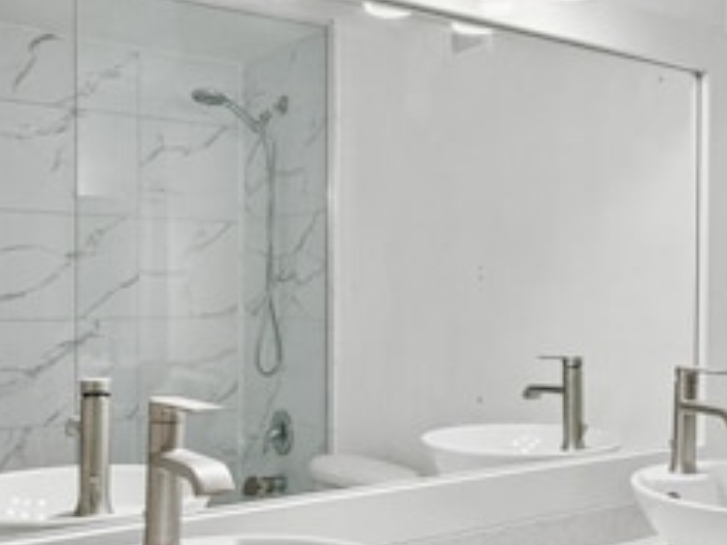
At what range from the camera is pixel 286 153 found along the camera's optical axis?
149 cm

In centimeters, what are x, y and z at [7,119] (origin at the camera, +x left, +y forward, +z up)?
(45, 126, 20)

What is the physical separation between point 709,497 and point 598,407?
10.8 inches

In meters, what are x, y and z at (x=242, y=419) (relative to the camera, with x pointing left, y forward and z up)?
(0.18, 1.44, -0.23)

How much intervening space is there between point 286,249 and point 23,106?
0.43 metres

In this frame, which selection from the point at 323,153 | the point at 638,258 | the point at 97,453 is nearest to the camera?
the point at 97,453

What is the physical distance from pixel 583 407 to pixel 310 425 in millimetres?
609

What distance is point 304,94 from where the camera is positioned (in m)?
1.51

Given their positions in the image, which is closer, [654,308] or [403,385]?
[403,385]

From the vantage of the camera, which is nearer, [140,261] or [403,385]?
[140,261]

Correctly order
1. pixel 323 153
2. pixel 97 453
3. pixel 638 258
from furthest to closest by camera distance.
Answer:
pixel 638 258 > pixel 323 153 > pixel 97 453

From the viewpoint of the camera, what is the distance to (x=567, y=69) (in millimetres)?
1814

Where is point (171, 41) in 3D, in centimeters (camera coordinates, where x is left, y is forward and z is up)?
(27, 139, 33)

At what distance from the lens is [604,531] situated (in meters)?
1.77

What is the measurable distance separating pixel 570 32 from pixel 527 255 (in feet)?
1.43

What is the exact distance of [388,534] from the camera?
1.50 metres

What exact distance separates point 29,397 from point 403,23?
0.86 meters

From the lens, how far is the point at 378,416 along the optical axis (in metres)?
1.57

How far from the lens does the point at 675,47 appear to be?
6.22 ft

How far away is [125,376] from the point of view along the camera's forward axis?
135 centimetres

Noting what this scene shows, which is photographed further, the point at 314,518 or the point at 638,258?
the point at 638,258

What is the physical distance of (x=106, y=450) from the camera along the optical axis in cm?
131

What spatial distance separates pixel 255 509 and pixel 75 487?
0.84ft
